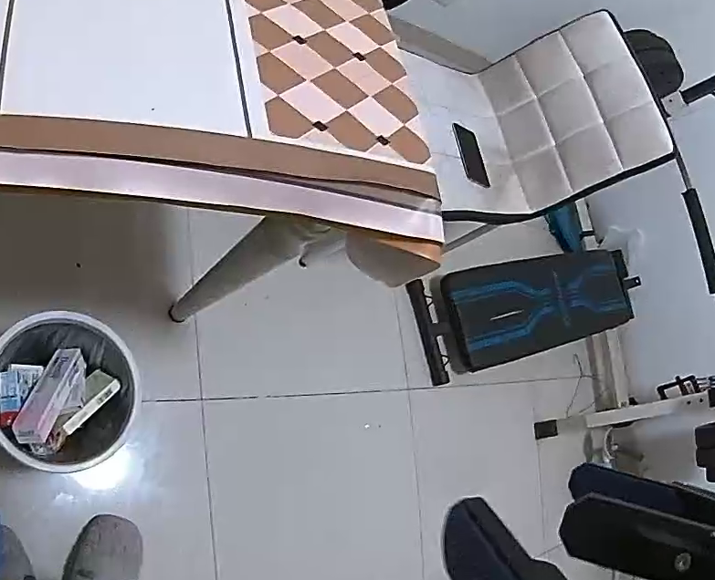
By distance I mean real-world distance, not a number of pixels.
[request] What's the spatial distance between point <246, 36> and point <487, 471>?
[reply] approx 1.39 m
[request] What's the spatial distance between point <343, 148> and point <520, 384>?
[reply] approx 1.41 m
[request] What's the spatial distance between point <408, 403> and point <467, 445>?
[reply] approx 0.25 m
[request] What distance is point <487, 471> from the camera at?
[reply] Close to 1.56 m.
[request] Could you estimate how far point <246, 36> is from the camera?
[reply] Roughly 0.51 m.
[request] What's the camera's distance to point <408, 403>?
[reply] I'd say 1.45 m.
